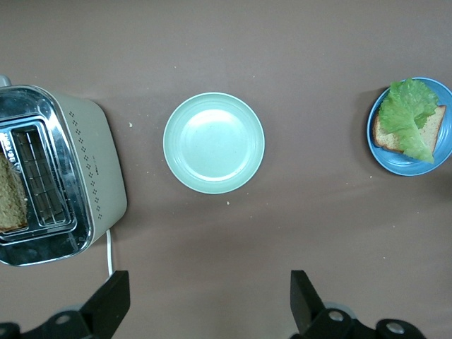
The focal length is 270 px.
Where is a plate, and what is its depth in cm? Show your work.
Position in the image: (214, 141)
Edge pixels: (163, 143), (264, 143)
Span in the image = 264 - 163 = 101 px
True span ≈ 19.9 cm
Depth = focal length × true span / span in the image = 270 × 19.9 / 101 = 53.2 cm
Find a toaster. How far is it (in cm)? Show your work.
Position in the image: (57, 144)
Edge pixels: (63, 94), (63, 258)
Span in the image = 258 - 94 = 164 px
True span ≈ 23.9 cm
Depth = focal length × true span / span in the image = 270 × 23.9 / 164 = 39.3 cm
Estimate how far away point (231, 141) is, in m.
0.555
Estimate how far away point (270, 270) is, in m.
0.607
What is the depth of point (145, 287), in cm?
59.8
